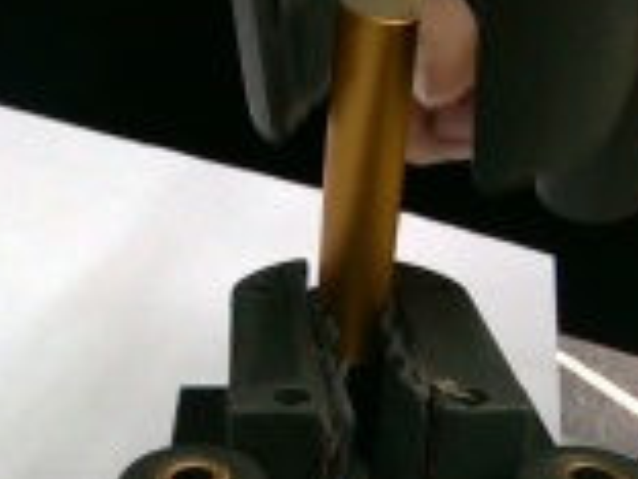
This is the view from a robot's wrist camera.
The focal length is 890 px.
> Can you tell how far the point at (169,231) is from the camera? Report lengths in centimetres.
46.4 centimetres
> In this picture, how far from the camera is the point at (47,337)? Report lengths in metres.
0.367 metres
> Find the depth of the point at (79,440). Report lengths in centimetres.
32.1 centimetres
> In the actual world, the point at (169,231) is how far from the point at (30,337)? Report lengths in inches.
4.6 inches
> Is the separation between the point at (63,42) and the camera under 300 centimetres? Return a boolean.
true
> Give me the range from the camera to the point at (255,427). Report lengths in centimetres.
7.7 centimetres
